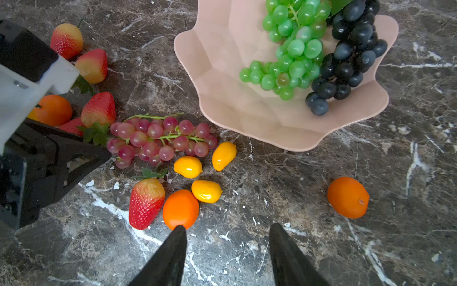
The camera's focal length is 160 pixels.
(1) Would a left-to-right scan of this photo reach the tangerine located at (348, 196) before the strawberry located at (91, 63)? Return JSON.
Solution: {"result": "no"}
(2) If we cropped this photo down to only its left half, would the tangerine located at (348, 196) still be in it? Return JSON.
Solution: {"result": "no"}
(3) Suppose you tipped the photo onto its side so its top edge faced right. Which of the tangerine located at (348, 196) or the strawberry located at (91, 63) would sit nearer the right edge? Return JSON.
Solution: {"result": "the strawberry"}
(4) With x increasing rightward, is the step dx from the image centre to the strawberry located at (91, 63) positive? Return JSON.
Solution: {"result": "no"}
